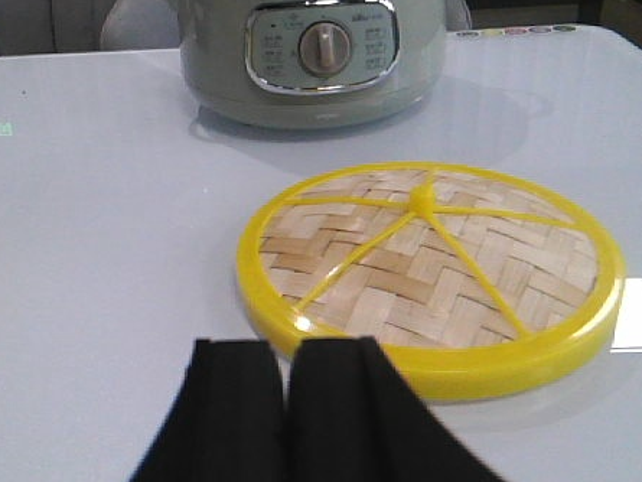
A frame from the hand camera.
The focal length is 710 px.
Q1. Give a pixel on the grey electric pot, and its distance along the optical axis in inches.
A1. (310, 15), 20.9 inches

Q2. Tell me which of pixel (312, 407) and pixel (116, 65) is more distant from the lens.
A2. Pixel (116, 65).

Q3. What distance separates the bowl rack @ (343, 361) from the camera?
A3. No bowl rack in this image.

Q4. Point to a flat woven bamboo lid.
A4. (427, 279)

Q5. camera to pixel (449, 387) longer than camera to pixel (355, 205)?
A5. No.

